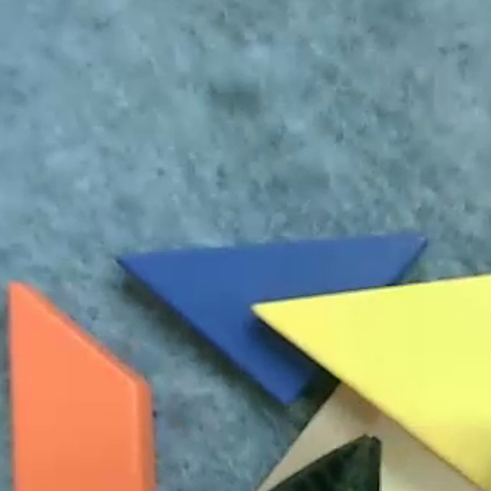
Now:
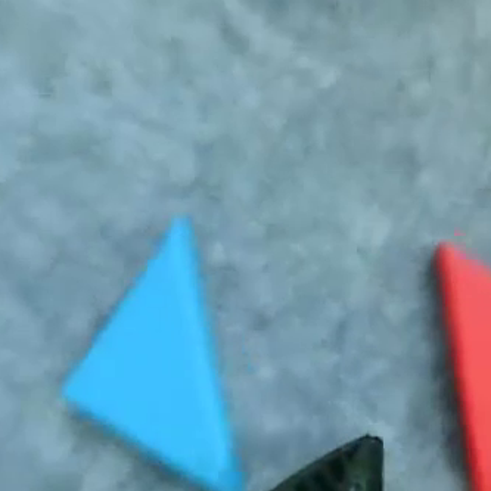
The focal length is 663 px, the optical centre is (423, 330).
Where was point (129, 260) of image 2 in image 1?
out of view
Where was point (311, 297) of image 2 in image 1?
out of view
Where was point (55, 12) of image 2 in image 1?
out of view
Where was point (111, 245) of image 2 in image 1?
out of view
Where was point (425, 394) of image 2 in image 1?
out of view
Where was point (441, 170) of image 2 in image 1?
out of view
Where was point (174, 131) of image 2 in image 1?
out of view
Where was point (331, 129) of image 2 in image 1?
out of view
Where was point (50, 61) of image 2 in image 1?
out of view
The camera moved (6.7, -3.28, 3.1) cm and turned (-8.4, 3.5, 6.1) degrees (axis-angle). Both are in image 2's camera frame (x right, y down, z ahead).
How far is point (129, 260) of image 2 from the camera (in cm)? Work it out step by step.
In image 1: out of view, so can't triangulate
Depth by eye ≈ 11.6 cm
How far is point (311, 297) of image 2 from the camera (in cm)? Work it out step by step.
In image 1: out of view, so can't triangulate
Depth by eye ≈ 11.9 cm
